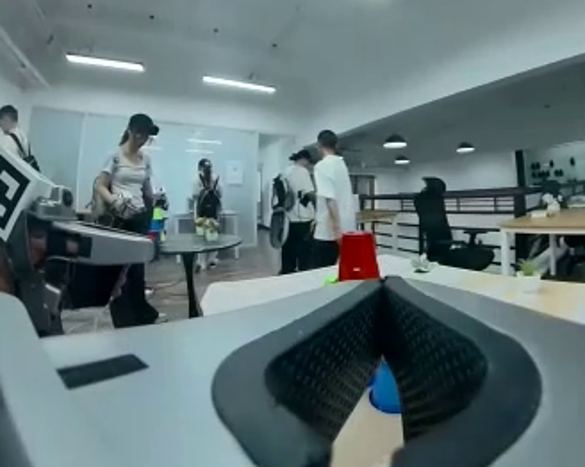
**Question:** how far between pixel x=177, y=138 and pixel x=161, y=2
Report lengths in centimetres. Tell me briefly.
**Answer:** The real-world distance between pixel x=177, y=138 and pixel x=161, y=2 is approximately 236.5 centimetres.

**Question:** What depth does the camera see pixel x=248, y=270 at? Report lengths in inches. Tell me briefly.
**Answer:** The depth of pixel x=248, y=270 is 161.1 inches.

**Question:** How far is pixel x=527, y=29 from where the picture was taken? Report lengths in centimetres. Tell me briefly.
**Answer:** Pixel x=527, y=29 sits 137.8 centimetres from the camera.

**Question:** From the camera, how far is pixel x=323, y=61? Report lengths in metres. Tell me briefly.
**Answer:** Measured from the camera, pixel x=323, y=61 is 4.478 metres away.

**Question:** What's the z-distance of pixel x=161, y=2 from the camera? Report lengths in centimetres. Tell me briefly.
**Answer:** The camera sees pixel x=161, y=2 at a depth of 309.9 centimetres.

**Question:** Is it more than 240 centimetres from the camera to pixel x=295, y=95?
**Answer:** yes

